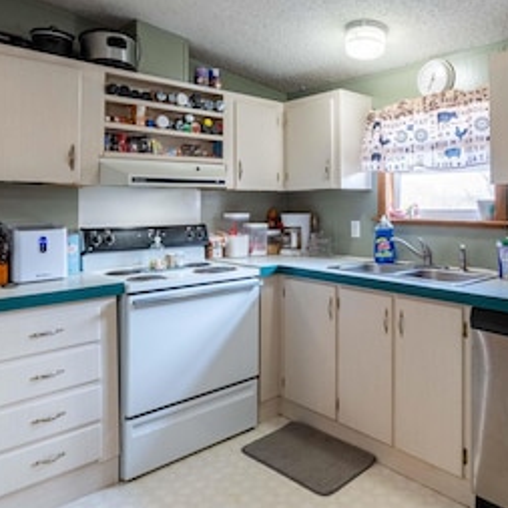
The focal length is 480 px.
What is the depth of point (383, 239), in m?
3.057
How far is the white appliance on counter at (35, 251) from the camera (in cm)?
238.3
